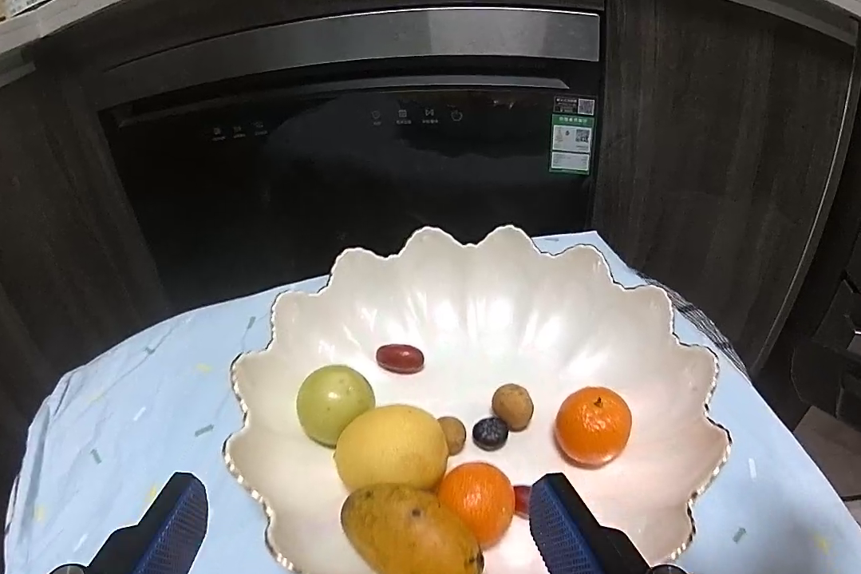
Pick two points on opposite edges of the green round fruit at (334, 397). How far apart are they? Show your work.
Real size ≈ 4.7 cm
Edge pixels: (303, 428), (359, 373)
Apparent size = √((359 − 303)² + (428 − 373)²) = 78 px
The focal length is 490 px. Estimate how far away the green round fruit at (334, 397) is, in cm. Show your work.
Distance from the camera = focal length × real size ÷ apparent size = 490 × 4.7 ÷ 78 = 29.5 cm
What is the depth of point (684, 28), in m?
0.320
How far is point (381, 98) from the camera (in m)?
0.454
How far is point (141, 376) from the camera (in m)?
0.384
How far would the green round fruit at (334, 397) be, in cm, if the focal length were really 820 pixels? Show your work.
Distance from the camera = focal length × real size ÷ apparent size = 820 × 4.7 ÷ 78 = 49.4 cm
